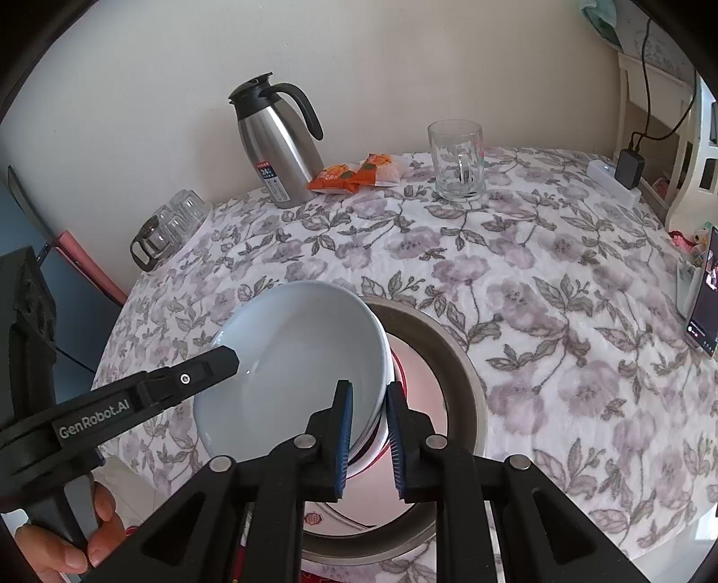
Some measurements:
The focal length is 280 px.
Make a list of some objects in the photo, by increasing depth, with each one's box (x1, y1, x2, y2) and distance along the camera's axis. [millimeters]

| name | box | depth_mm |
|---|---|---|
| pink plate | [304, 335, 447, 536] | 173 |
| glass cup | [428, 119, 485, 202] | 305 |
| orange snack packet | [349, 154, 409, 186] | 425 |
| orange snack packet | [306, 164, 359, 194] | 454 |

